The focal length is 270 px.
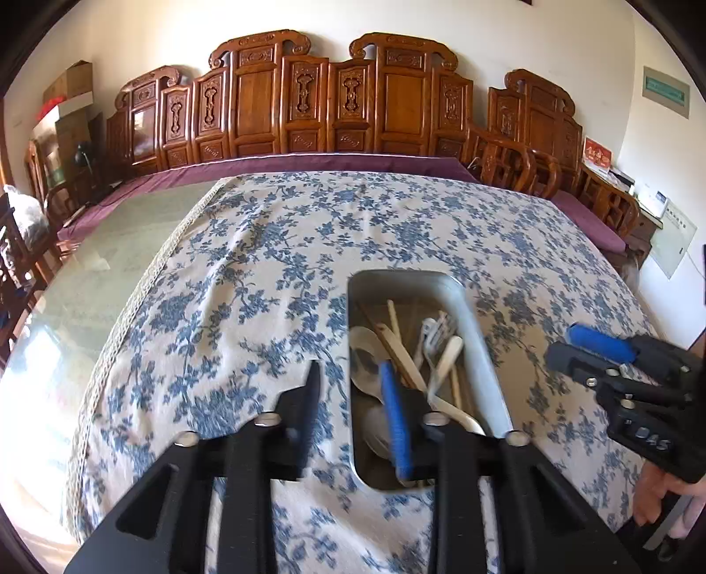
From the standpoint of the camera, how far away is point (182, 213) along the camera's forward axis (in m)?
0.483

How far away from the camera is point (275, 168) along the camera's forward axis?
976 millimetres

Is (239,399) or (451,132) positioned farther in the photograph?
(451,132)

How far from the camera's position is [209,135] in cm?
105.8

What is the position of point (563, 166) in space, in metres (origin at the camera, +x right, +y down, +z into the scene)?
(1.256, -0.797, 1.103)

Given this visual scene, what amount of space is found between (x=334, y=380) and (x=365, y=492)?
11.0 cm

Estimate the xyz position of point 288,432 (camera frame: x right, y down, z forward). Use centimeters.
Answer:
(-2.1, 4.3, 8.0)

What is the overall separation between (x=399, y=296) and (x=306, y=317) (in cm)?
10.8

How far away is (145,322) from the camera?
0.281m

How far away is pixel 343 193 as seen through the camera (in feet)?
1.755

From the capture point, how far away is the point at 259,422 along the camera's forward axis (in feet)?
0.259

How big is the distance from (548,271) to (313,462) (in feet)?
1.550

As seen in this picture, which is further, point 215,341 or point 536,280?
point 536,280

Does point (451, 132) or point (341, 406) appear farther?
point (451, 132)

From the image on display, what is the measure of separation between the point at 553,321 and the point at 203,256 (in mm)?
537

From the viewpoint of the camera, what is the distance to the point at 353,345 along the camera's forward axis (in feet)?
0.821

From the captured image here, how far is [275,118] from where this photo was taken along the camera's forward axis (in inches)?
41.17

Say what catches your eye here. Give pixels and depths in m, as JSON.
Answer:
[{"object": "floral-clothed table", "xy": [264, 265], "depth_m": 0.365}, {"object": "metal tray", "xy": [485, 353], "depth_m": 0.216}]
